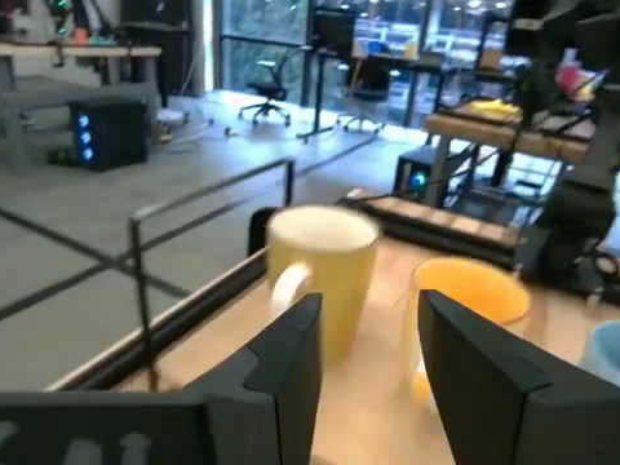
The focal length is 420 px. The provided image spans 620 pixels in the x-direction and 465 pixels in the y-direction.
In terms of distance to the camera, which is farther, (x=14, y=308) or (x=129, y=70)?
(x=129, y=70)

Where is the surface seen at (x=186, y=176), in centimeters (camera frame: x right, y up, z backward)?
(-91.0, 41.5, -315.5)

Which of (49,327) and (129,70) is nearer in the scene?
(49,327)

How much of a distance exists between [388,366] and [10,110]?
311.0cm

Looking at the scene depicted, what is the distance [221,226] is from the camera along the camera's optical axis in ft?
8.10

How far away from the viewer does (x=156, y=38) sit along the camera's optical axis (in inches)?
140.44

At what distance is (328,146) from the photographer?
4.33 metres

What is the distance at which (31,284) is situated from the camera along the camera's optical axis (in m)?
1.82

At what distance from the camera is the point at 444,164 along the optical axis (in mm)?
2064

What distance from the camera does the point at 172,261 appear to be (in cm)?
208.7

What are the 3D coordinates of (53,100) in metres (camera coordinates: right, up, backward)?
(-1.685, 0.871, -2.830)

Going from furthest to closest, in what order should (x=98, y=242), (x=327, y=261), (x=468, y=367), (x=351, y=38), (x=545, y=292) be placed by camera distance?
(x=351, y=38) > (x=98, y=242) > (x=545, y=292) > (x=327, y=261) > (x=468, y=367)

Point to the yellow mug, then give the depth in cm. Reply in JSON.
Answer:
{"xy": [320, 279], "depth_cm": 31.6}

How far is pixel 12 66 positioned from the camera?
263.8cm

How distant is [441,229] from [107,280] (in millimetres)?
1642

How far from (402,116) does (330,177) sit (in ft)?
5.84

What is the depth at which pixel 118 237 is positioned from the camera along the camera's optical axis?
224.7cm

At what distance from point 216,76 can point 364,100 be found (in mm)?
1943
